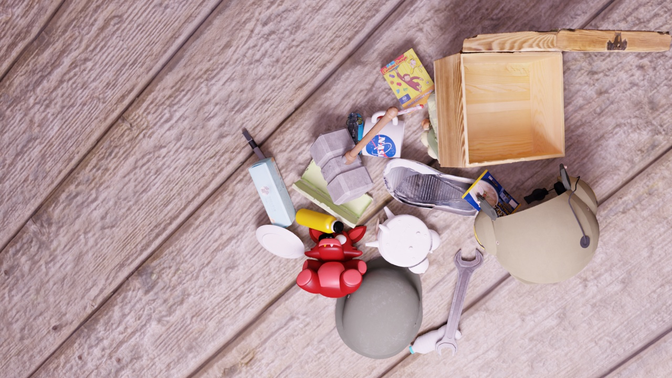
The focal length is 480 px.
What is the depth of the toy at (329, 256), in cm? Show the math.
Edge pixels: (334, 232), (334, 298)
Physical size ≈ 16.0 cm
Size in the image = 298 - 232 = 66 px
Depth = focal length · physical size / size in the image = 480 · 16.0 / 66 = 116.4 cm
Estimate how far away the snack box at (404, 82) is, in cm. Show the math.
Edge pixels: (395, 58), (424, 104)
Physical size ≈ 13.0 cm
Size in the image = √((424 - 395)² + (104 - 58)²) = 54 px
Depth = focal length · physical size / size in the image = 480 · 13.0 / 54 = 115.6 cm
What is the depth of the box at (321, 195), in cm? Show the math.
Edge pixels: (303, 173), (363, 213)
Physical size ≈ 18.1 cm
Size in the image = √((363 - 303)² + (213 - 173)²) = 72 px
Depth = focal length · physical size / size in the image = 480 · 18.1 / 72 = 120.7 cm
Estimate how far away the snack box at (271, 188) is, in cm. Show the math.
Edge pixels: (259, 160), (287, 226)
Physical size ≈ 18.3 cm
Size in the image = √((287 - 259)² + (226 - 160)²) = 72 px
Depth = focal length · physical size / size in the image = 480 · 18.3 / 72 = 122.0 cm
